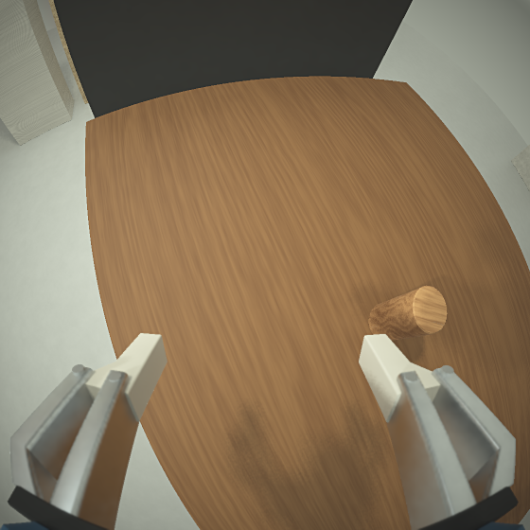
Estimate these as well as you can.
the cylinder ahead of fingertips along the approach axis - 8.3 centimeters
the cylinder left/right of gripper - right
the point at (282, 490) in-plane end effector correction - right: 1.8 centimeters; down: 20.1 centimeters
